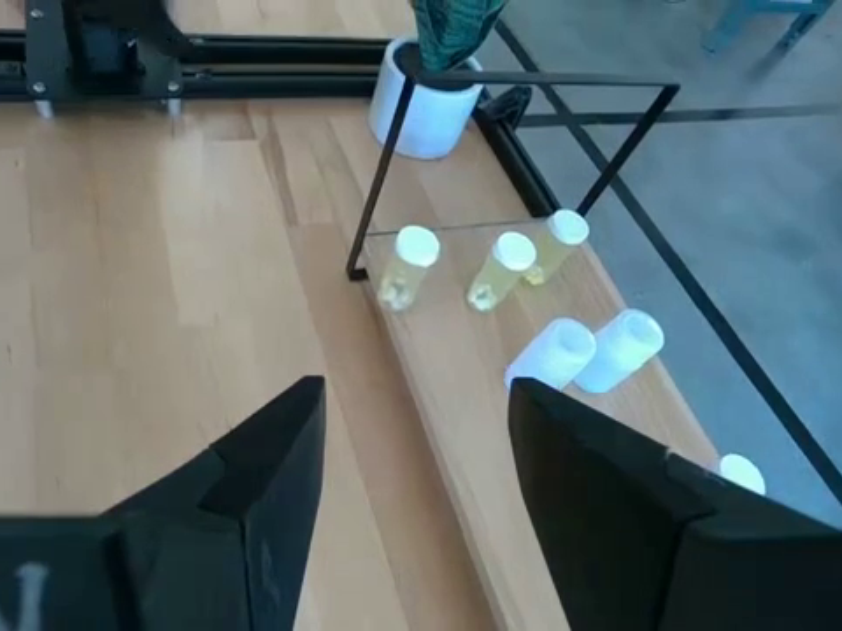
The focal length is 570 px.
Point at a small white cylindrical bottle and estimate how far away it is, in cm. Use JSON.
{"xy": [630, 339], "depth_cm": 34.8}
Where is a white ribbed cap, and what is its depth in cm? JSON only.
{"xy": [416, 242], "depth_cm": 35.1}
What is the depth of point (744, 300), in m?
1.834
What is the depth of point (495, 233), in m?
0.460
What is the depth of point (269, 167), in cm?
51.0
